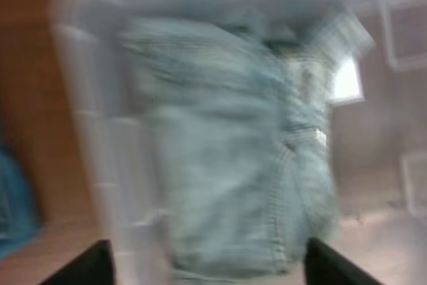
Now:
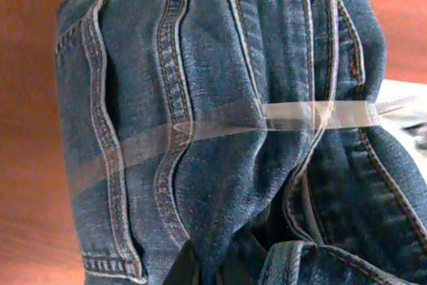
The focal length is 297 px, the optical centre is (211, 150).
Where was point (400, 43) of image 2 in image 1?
out of view
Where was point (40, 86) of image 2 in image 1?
out of view
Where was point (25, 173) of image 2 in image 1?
out of view
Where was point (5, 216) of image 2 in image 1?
out of view
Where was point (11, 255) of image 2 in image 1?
out of view
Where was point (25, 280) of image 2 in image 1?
out of view
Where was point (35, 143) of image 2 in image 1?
out of view
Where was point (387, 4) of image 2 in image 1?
out of view
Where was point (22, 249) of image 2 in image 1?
out of view
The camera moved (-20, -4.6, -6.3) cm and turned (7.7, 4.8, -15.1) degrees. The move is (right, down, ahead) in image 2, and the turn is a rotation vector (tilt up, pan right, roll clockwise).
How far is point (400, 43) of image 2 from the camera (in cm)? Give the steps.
Same point in image 1: out of view, so can't triangulate
Depth by eye ~ 42.3 cm
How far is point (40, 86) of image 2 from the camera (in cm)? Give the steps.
Same point in image 1: out of view, so can't triangulate
Depth by eye ~ 37.6 cm
